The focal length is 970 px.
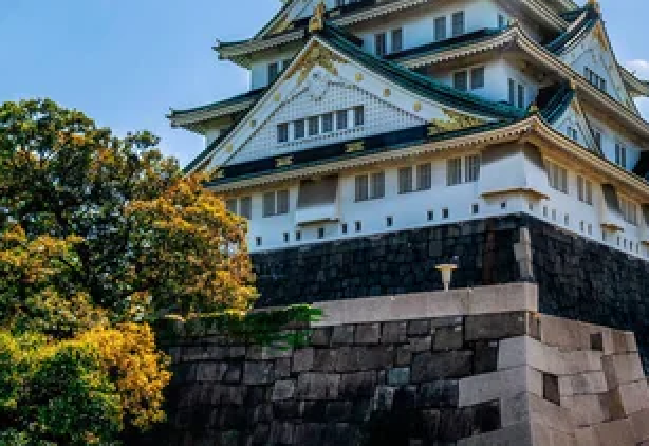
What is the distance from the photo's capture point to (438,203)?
29846mm

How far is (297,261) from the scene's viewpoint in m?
32.8

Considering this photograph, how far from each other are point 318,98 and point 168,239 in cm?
1300

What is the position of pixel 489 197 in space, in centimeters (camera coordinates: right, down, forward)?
(492, -76, 2867)

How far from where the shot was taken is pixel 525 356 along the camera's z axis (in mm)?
16492

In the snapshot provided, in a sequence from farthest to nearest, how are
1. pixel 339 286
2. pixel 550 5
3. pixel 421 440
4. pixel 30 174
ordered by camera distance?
pixel 550 5 → pixel 339 286 → pixel 30 174 → pixel 421 440

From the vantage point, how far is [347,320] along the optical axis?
62.7 ft

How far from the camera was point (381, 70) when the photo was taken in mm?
31692

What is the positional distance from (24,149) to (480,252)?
1324 centimetres

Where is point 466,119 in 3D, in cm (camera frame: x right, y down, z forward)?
(427, -312, 2900)

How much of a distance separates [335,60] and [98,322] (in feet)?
52.5

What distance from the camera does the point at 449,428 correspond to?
54.9ft

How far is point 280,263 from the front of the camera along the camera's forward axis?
33.2m

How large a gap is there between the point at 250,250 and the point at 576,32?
15.1 meters

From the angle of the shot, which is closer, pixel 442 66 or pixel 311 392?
pixel 311 392

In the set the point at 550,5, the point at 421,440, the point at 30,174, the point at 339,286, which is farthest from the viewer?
the point at 550,5

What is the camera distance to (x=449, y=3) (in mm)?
35195

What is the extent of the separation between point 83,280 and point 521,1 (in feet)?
67.5

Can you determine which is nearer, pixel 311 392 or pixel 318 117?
pixel 311 392

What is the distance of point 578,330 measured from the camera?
18266 mm

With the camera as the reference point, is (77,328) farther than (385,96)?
No

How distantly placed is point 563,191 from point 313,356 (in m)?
14.0

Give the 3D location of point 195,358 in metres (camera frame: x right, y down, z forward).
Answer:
(-2.83, 2.98, 21.75)
